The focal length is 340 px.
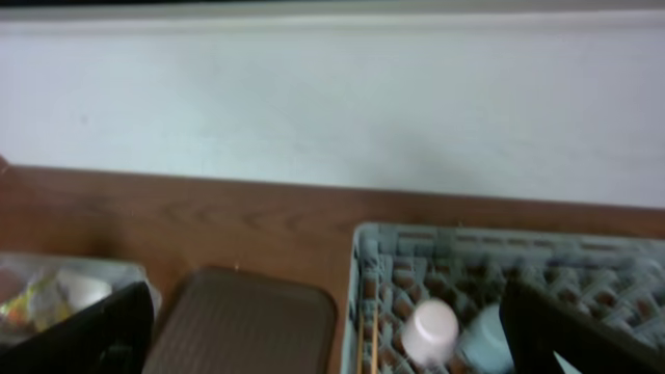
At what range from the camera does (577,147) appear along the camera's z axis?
576mm

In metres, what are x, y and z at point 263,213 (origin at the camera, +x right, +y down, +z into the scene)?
(-0.143, 0.061, 0.732)

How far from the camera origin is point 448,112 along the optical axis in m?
0.567

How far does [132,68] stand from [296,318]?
533mm

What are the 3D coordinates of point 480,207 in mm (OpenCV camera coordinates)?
(310, 45, 690)

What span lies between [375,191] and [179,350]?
0.475m

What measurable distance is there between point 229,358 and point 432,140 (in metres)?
0.510

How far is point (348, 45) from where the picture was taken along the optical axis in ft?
1.670

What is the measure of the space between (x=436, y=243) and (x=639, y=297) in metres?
0.315

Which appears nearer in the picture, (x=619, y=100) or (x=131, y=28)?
(x=619, y=100)

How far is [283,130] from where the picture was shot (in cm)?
65.8

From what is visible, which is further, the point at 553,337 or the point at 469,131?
the point at 469,131

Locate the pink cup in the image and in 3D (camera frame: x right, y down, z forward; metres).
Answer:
[428,331], at (0.131, 0.193, 0.442)

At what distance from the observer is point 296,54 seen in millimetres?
534

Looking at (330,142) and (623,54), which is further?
(330,142)

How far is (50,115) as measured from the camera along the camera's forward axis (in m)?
0.739

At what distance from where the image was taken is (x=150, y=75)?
0.612 m

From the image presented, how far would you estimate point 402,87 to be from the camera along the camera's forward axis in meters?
0.546
